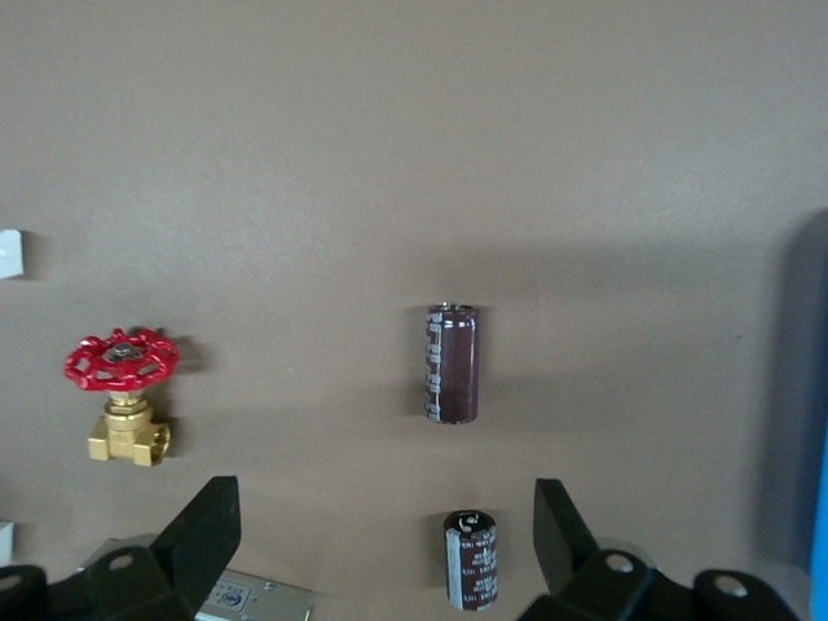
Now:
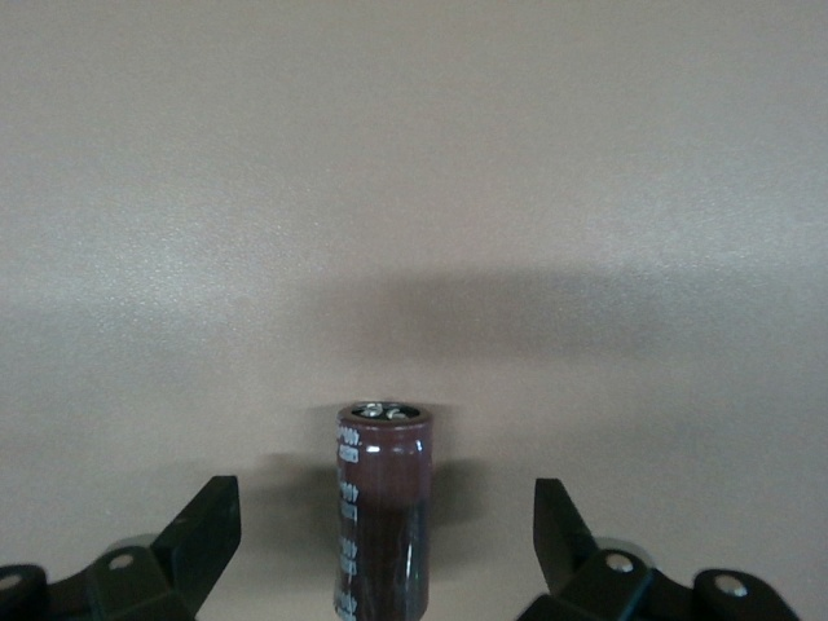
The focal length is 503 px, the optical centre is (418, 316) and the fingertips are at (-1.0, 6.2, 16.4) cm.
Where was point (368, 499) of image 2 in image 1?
[446, 352]
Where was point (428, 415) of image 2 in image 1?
[478, 308]
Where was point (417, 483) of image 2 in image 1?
[473, 344]
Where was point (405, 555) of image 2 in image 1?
[467, 385]
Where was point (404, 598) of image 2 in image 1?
[466, 406]
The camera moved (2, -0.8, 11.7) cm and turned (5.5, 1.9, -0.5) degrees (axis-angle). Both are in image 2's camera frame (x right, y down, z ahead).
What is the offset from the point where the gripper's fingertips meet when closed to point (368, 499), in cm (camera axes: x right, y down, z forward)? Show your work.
Same point in image 1: (446, 352)
Lens distortion: small
Corrected for the turn = (446, 352) rotated by (-5.5, -1.9, 0.5) degrees = (429, 401)
Parallax in y = 401 - 499 = -98 px
Pixels from centre = 401 - 316 = 85 px
Depth = (focal length * move down - pixels from centre * move ahead) / parallax = (503 * (-0.8) - 85 * 11.7) / (-98) = (-402.4 - 994.5) / (-98) = -1396.9 / (-98) = 14.3 cm
Right of the camera = (x - centre x) * depth / focal length = (368 - 418) * 14.3 / 503 = -1.4 cm
Down from the camera = (y - centre y) * depth / focal length = (499 - 316) * 14.3 / 503 = 5.2 cm
From the fingertips = (right, down, depth) - fingertips = (-1.4, 5.2, 14.3) - (-1.0, 6.2, 16.4) = (-0.4, -1.0, -2.1) cm
Between the fingers? maybe
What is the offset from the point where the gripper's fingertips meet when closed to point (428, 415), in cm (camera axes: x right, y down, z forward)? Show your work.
Same point in image 1: (478, 308)
Lens distortion: small
Corrected for the turn = (478, 308) rotated by (-5.5, -1.9, 0.5) degrees = (461, 357)
Parallax in y = 357 - 415 = -58 px
Pixels from centre = 357 - 316 = 41 px
Depth = (focal length * move down - pixels from centre * move ahead) / parallax = (503 * (-0.8) - 41 * 11.7) / (-58) = (-402.4 - 479.7) / (-58) = -882.1 / (-58) = 15.2 cm
Right of the camera = (x - centre x) * depth / focal length = (428 - 418) * 15.2 / 503 = 0.3 cm
Down from the camera = (y - centre y) * depth / focal length = (415 - 316) * 15.2 / 503 = 3.0 cm
From the fingertips = (right, down, depth) - fingertips = (0.3, 3.0, 15.2) - (-1.0, 6.2, 16.4) = (1.3, -3.2, -1.2) cm
Between the fingers? no
